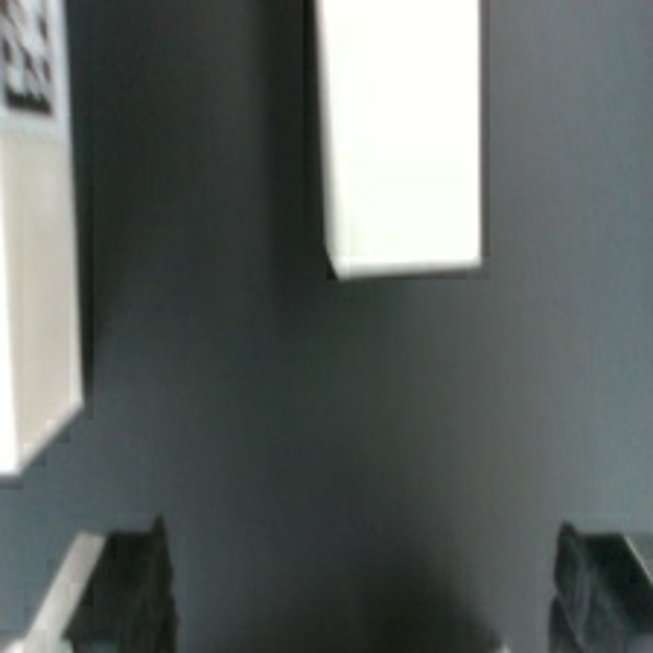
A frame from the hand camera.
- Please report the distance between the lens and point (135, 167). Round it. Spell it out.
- five inches
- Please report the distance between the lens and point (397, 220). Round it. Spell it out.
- four inches
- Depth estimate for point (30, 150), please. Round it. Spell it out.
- four inches
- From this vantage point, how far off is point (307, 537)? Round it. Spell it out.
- five inches
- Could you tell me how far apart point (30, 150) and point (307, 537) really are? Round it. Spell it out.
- three inches
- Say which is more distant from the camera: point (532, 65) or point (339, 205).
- point (532, 65)
